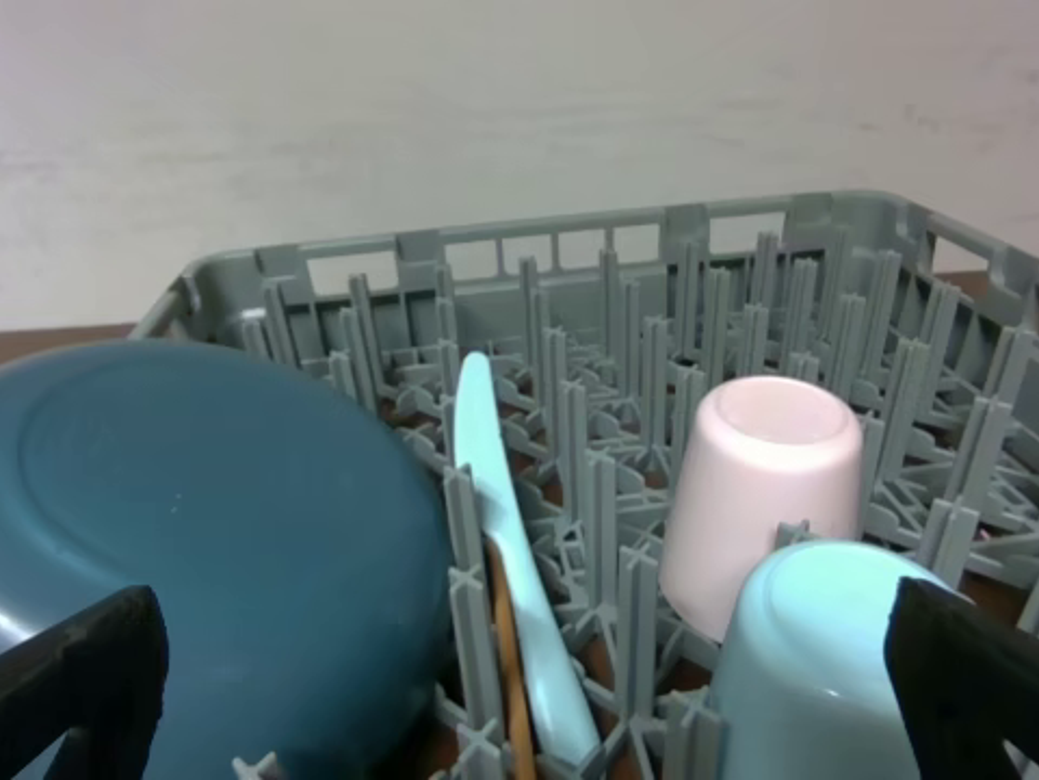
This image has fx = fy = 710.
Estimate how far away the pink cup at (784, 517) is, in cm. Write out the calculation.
True size ≈ 6.4 cm
Edges: (675, 490), (856, 535)
Size in pixels = √((856 - 675)² + (535 - 490)²) = 187 px
Depth = focal length × true size / size in pixels = 710 × 6.4 / 187 = 24.3 cm
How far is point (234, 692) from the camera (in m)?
0.184
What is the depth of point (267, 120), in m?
0.542
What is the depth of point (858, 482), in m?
0.242
